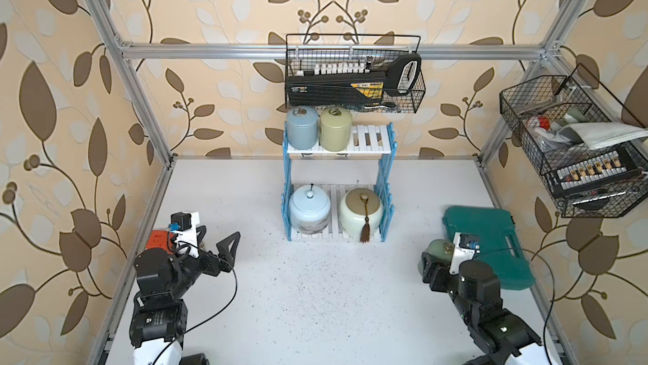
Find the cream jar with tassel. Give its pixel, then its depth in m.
(360, 208), 0.937 m
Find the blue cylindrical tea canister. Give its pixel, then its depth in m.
(302, 121), 0.812 m
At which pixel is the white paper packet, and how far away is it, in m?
(595, 135), 0.651 m
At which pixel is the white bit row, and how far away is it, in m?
(343, 68), 0.844 m
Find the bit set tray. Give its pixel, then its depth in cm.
(618, 164), 65.8 cm
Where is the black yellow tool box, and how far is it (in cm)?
(349, 89), 84.0 cm
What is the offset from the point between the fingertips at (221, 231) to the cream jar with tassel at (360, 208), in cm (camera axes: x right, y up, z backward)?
34.6, 4.3, -17.3
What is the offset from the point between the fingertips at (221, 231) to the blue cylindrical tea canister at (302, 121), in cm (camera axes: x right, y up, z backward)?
18.5, 26.1, -4.8
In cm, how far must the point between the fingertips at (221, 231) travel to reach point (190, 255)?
11.0
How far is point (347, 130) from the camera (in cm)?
82.2
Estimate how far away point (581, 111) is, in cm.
78.5
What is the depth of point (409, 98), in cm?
94.5
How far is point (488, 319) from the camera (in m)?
0.60
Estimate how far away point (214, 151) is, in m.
1.25
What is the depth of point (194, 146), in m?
1.23
